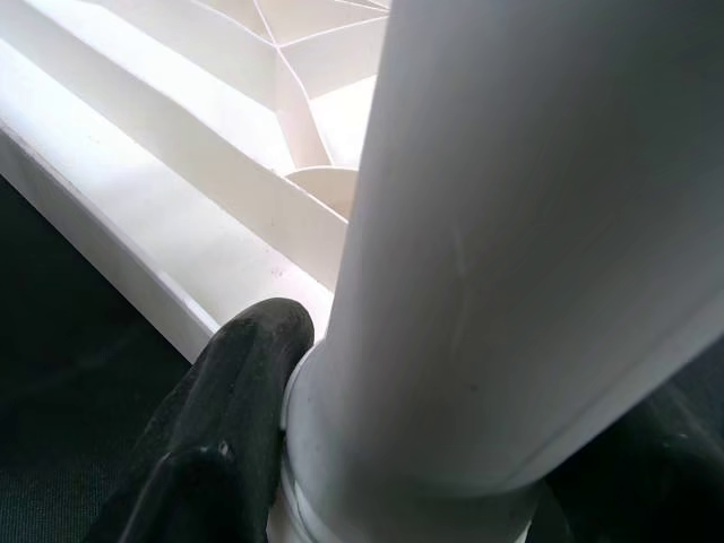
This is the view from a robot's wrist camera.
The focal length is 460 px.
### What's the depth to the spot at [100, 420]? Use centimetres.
13.6 centimetres

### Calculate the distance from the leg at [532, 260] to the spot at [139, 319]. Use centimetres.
14.9 centimetres

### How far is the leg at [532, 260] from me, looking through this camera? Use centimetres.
4.8 centimetres

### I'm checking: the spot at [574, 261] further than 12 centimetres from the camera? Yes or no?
no

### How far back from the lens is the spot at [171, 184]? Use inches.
7.7 inches

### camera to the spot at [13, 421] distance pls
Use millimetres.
132 millimetres

